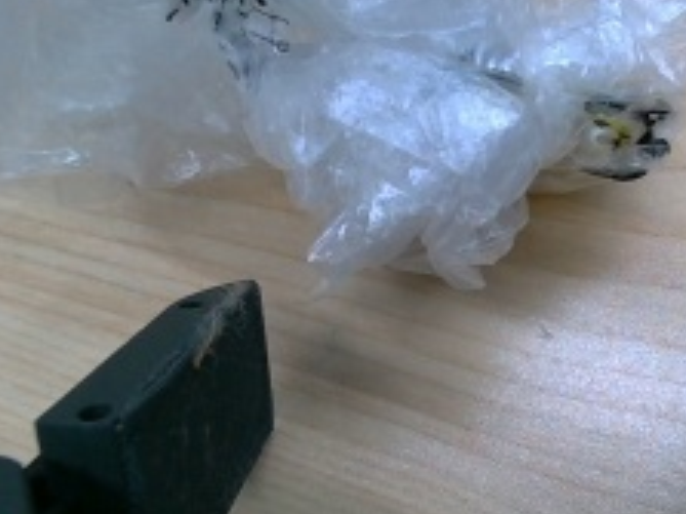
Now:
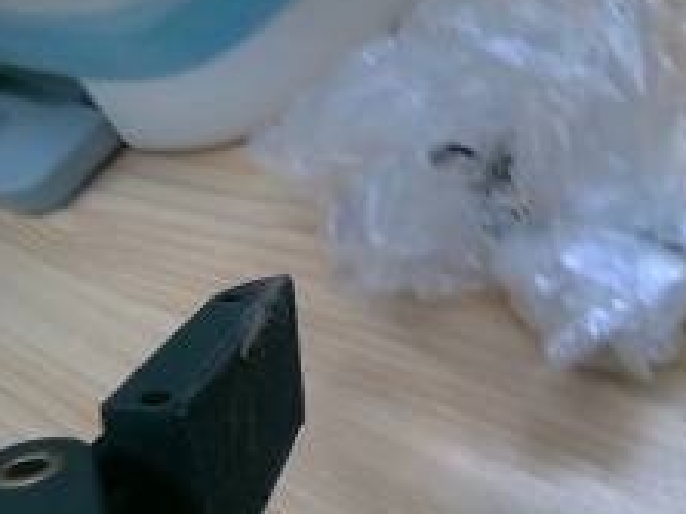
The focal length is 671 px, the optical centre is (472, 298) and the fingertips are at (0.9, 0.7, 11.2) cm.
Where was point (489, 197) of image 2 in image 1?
[240, 23]
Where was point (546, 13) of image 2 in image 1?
out of view
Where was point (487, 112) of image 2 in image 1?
out of view
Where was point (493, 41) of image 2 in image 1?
out of view
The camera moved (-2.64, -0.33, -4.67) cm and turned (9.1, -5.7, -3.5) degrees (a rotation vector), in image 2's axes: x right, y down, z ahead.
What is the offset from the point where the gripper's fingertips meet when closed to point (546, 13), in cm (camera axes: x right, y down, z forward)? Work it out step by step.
Same point in image 1: out of view, so can't triangulate
Estimated depth ~ 15.1 cm
Right of the camera = (x - centre x) * depth / focal length = (546 - 472) * 15.1 / 671 = 1.7 cm
Down from the camera = (y - centre y) * depth / focal length = (13 - 298) * 15.1 / 671 = -6.4 cm
Offset = (right, down, depth) - fingertips = (1.7, -6.4, 15.1) - (0.9, 0.7, 11.2) = (0.8, -7.1, 3.9) cm
Would closing now pinch that exact spot? no
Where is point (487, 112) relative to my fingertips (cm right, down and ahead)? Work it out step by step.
Same point in image 1: out of view, so can't triangulate
Estimated depth ~ 14.5 cm
Right of the camera = (x - centre x) * depth / focal length = (487 - 472) * 14.5 / 671 = 0.3 cm
Down from the camera = (y - centre y) * depth / focal length = (112 - 298) * 14.5 / 671 = -4.0 cm
Offset = (right, down, depth) - fingertips = (0.3, -4.0, 14.5) - (0.9, 0.7, 11.2) = (-0.6, -4.7, 3.3) cm
Would closing now pinch that exact spot? no
